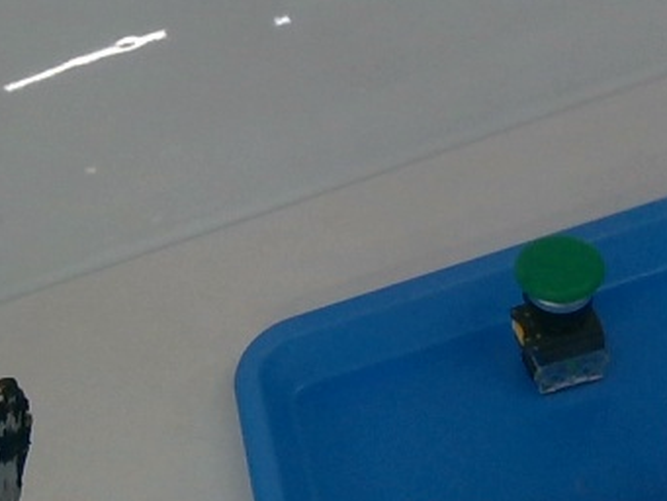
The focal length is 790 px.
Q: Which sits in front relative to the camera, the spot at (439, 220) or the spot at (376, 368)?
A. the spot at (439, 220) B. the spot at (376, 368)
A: B. the spot at (376, 368)
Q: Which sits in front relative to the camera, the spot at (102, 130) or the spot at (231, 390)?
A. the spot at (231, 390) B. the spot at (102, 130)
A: A. the spot at (231, 390)
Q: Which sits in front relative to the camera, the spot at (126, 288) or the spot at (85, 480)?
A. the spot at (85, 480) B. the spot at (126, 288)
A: A. the spot at (85, 480)
